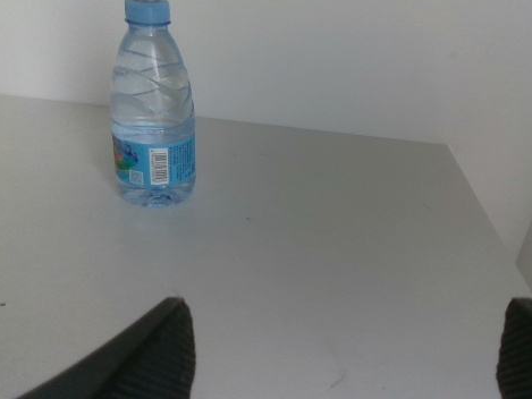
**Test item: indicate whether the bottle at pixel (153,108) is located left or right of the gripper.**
left

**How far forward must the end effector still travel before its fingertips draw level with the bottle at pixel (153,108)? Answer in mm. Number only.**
303

